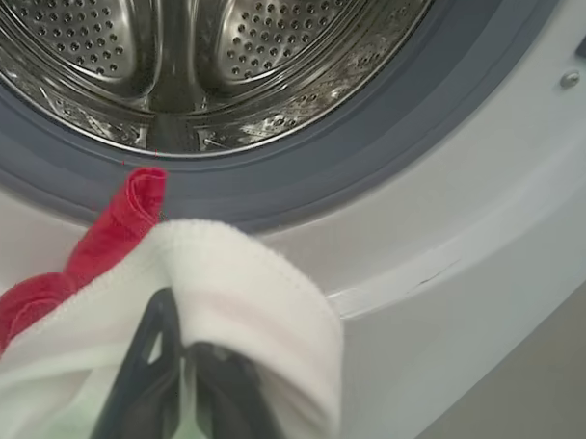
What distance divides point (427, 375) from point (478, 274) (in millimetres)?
110

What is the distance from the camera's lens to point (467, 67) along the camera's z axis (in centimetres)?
24.7

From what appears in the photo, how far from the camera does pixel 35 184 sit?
0.768 feet

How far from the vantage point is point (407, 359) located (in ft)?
1.209

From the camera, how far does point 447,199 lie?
297 mm

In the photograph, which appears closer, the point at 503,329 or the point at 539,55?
the point at 539,55

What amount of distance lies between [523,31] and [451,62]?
1.25 inches

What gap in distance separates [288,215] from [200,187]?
0.179ft

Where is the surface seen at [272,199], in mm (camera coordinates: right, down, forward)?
(-12, -11, 272)

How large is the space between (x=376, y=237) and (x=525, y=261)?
0.090m

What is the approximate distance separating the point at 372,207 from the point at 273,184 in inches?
2.40

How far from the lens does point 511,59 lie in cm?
24.9

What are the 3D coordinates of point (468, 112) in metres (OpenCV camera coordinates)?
(0.089, -0.055, 0.266)

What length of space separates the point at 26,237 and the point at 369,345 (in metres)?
0.241

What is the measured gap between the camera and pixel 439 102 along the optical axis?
0.838 feet

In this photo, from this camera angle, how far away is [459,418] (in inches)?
26.69

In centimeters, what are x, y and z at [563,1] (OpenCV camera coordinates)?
(12.1, -9.9, 23.9)

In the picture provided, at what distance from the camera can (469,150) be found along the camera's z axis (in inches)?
11.05

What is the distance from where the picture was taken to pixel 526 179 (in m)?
0.295

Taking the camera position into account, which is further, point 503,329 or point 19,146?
point 503,329

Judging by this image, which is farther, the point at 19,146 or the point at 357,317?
the point at 357,317
